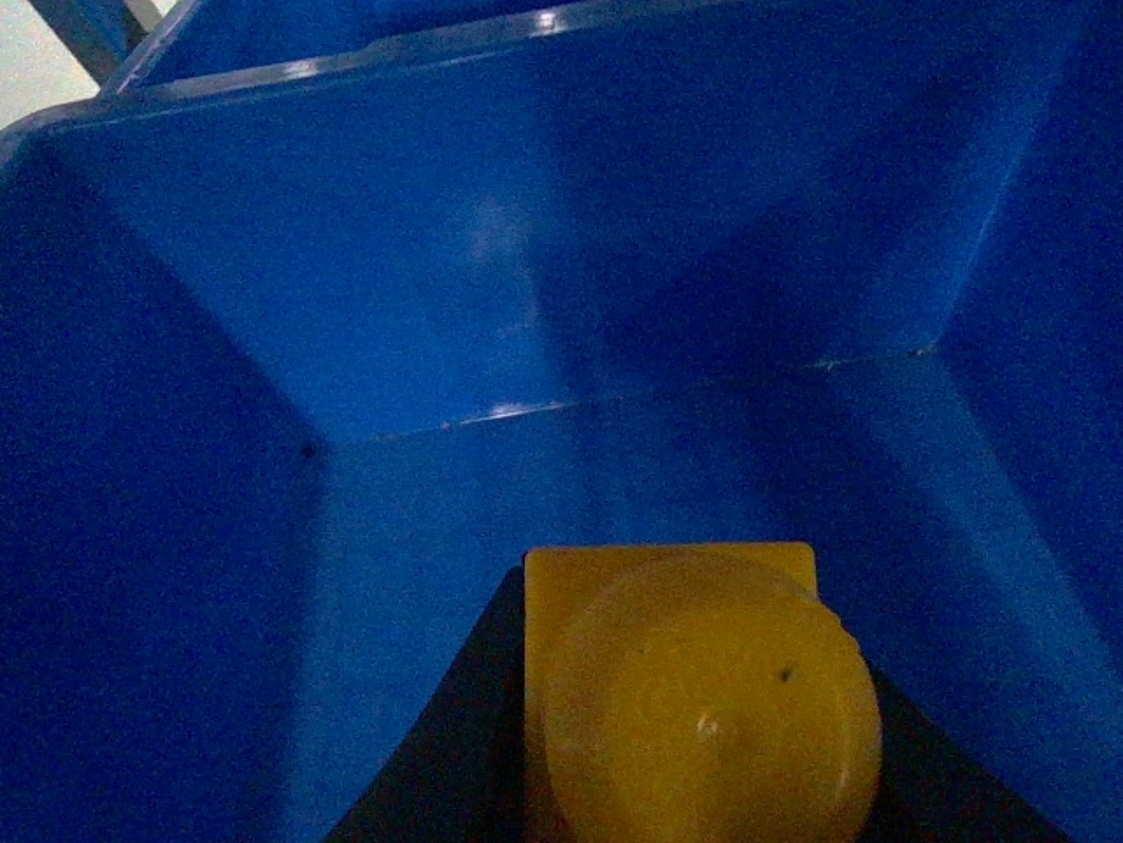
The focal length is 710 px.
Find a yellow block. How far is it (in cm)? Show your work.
Position in the image: (704, 703)
Edge pixels: (527, 692), (872, 692)
Apparent size = 872 - 527 = 345 px
True size ≈ 3.2 cm
Distance = focal length * true size / apparent size = 710 * 3.2 / 345 = 6.6 cm
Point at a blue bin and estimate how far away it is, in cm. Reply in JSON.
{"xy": [383, 320], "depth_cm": 29.0}
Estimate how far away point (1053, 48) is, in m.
0.23
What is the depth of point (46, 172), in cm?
22.2
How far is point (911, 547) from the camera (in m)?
0.28
